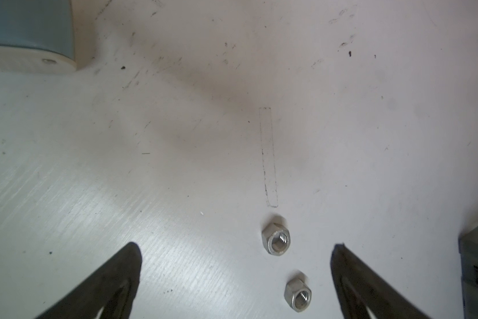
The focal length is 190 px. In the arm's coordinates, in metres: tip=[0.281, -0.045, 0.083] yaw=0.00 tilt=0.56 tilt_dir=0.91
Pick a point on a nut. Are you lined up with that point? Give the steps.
Nut: pixel (297, 290)
Where the gripper would land: (202, 206)
Gap right in the image ≈ 0.092 m
Gap up in the image ≈ -0.087 m
Image right, in the arm's axes = (cos(yaw), sin(yaw)) = (cos(0.00), sin(0.00)) = (1.000, 0.000)
Image up, in the arm's axes = (-sin(yaw), cos(yaw)) = (0.000, 1.000)
Move = gap right · image right + gap up · image up = 0.092 · (1.000, 0.000) + (-0.087) · (0.000, 1.000) = (0.092, -0.087) m
Goal = tip + move = (0.281, -0.045) + (0.092, -0.087) = (0.373, -0.132) m
Length of the move = √(0.092² + (-0.087)²) = 0.127 m
Lined up (within 0.02 m)? 0.127 ≥ 0.02, so no
